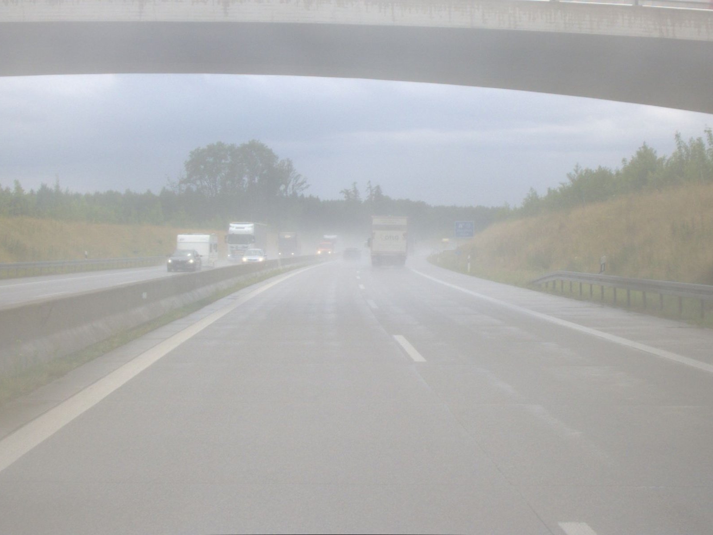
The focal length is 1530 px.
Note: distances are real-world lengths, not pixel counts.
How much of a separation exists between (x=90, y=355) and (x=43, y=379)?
4.41 m

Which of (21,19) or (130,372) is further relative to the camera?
(21,19)

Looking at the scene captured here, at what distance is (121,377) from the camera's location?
56.4ft

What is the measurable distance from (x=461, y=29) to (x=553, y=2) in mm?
2245

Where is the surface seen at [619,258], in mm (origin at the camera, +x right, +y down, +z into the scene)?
(7686, -271, 44832)

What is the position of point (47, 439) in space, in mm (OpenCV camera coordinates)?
(-2404, 1330, 11860)

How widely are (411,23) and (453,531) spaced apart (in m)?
28.9

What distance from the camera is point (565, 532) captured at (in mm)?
8251

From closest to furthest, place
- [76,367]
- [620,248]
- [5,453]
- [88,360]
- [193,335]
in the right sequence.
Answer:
[5,453] < [76,367] < [88,360] < [193,335] < [620,248]

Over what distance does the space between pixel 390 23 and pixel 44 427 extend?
2487 cm

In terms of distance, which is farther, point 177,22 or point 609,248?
point 609,248

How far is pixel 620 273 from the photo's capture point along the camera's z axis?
44772 millimetres

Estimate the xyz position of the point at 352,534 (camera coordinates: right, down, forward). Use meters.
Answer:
(-0.02, 1.40, 8.08)

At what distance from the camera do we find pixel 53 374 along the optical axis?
16452mm

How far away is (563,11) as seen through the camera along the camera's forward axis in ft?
119

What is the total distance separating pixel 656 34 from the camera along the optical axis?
3636 cm

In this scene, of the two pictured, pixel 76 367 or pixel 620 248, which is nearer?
pixel 76 367

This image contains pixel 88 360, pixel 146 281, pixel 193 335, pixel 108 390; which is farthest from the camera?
pixel 146 281

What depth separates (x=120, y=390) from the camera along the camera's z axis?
52.1ft

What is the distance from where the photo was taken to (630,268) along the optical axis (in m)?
44.7

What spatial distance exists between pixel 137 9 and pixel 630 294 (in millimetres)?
17449

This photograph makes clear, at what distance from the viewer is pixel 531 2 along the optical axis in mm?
36261

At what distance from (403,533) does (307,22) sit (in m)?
29.1
